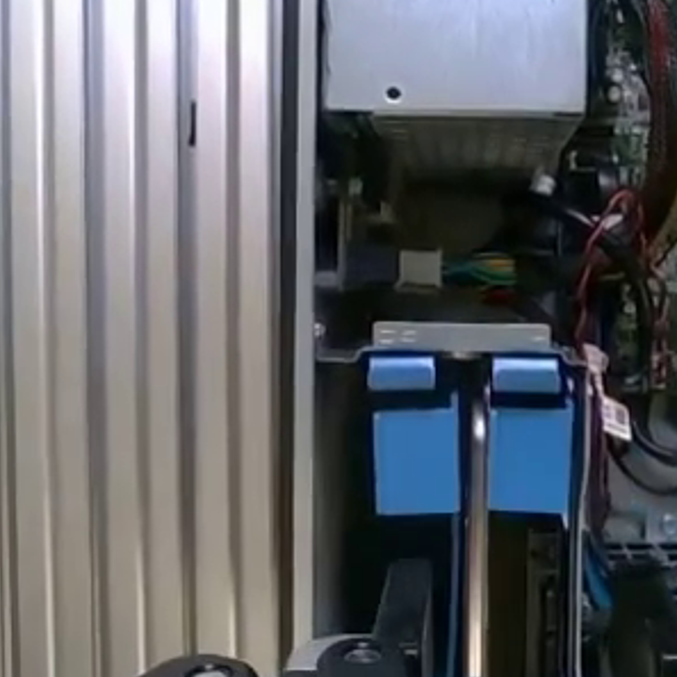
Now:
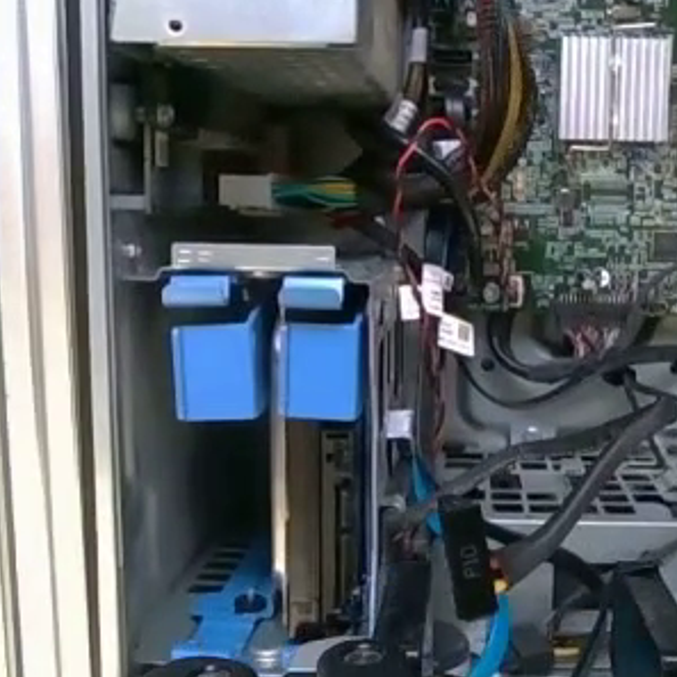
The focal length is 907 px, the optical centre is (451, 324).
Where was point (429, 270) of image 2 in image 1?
[589, 350]
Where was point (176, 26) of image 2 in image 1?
[394, 94]
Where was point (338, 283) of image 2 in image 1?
[553, 365]
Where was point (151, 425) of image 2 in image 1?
[325, 518]
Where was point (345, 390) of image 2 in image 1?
[556, 480]
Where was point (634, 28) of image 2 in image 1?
out of view
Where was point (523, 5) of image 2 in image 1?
hidden
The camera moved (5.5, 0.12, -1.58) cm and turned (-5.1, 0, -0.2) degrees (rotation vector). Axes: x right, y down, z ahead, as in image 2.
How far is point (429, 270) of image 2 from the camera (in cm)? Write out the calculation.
In image 1: (589, 350)
Lens distortion: small
Corrected for the turn = (589, 350) rotated by (5.1, 0, 0.2) degrees = (589, 270)
Shift in x = 589 - 429 = 160 px
Pixels from centre = 589 - 451 = 138 px
Depth = (focal length * move right - pixels from centre * move ahead) / shift = (907 * 5.5 - 138 * (-1.58)) / 160 = (4988.5 - (-218.04)) / 160 = 5206.54 / 160 = 32.5 cm
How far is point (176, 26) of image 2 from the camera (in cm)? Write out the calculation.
In image 1: (394, 94)
Lens distortion: small
Corrected for the turn = (394, 94) rotated by (5.1, 0, 0.2) degrees = (393, 6)
Shift in x = 393 - 176 = 217 px
Pixels from centre = 393 - 451 = -58 px
Depth = (focal length * move right - pixels from centre * move ahead) / shift = (907 * 5.5 - (-58) * (-1.58)) / 217 = (4988.5 - 91.64) / 217 = 4896.86 / 217 = 22.6 cm
